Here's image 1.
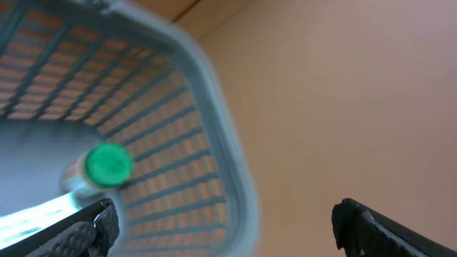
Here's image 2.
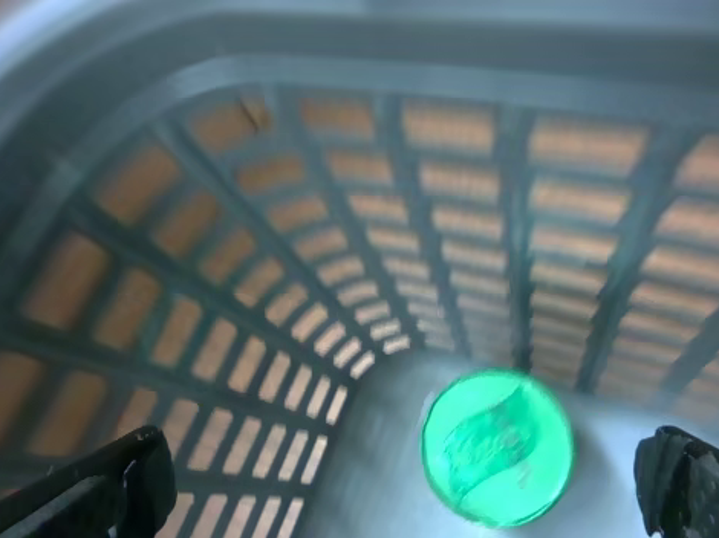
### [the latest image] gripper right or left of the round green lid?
left

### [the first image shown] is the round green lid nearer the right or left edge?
left

